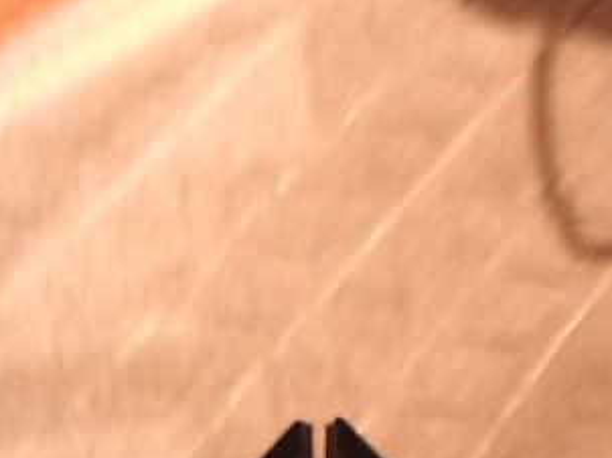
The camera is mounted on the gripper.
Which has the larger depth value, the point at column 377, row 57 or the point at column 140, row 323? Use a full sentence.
Of the point at column 377, row 57 and the point at column 140, row 323, the one with the larger depth is the point at column 377, row 57.
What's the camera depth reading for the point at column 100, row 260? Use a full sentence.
The image puts the point at column 100, row 260 at a depth of 180 mm.
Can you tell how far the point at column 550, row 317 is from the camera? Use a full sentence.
The depth of the point at column 550, row 317 is 199 mm.
